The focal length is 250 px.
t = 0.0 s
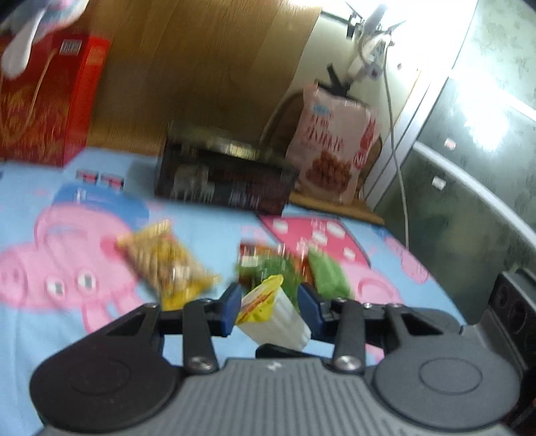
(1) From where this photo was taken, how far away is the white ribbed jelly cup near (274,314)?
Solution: 6 inches
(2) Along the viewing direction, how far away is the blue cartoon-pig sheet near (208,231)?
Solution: 11 inches
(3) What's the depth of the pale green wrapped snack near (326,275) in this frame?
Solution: 10 inches
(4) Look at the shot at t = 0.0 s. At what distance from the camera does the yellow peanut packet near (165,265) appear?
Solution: 8 inches
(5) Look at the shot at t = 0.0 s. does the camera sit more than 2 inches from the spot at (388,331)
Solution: yes
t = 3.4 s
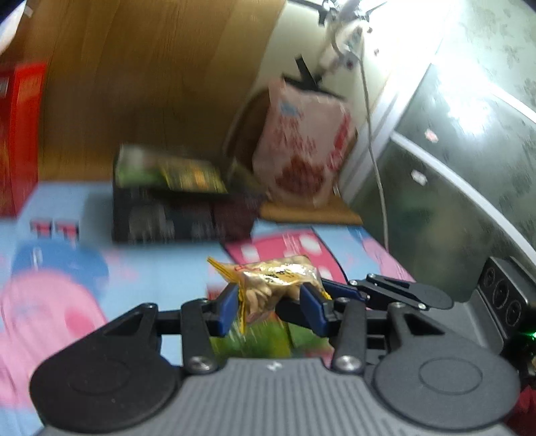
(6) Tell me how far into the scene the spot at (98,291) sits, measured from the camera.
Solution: 8 inches
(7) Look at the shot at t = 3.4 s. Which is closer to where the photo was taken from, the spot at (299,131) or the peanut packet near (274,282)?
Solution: the peanut packet near (274,282)
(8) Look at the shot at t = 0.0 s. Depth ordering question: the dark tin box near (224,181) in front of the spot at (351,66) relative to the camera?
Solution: yes
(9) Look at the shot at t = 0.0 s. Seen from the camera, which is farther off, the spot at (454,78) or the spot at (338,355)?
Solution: the spot at (454,78)
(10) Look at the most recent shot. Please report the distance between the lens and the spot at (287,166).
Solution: 18 inches
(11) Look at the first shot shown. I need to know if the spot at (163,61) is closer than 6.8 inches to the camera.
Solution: no
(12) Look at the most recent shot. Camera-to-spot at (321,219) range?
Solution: 20 inches
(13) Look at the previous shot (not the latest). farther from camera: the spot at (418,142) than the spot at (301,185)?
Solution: yes
